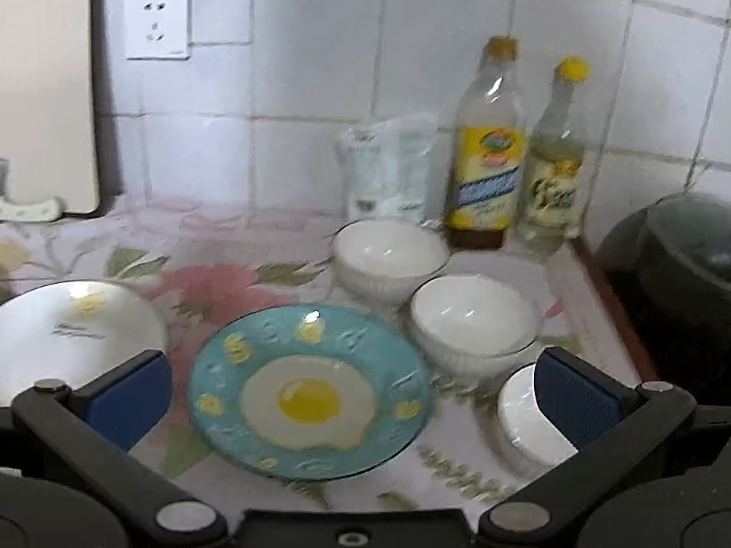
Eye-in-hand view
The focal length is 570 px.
**Which side edge of the frame is the cutting board at 13,11 closest to: left or right?
[1] left [2] right**
[1]

**Which side of centre, left or right, is the only one the cutting board at 13,11 is absent from?
[1] right [2] left**
[1]

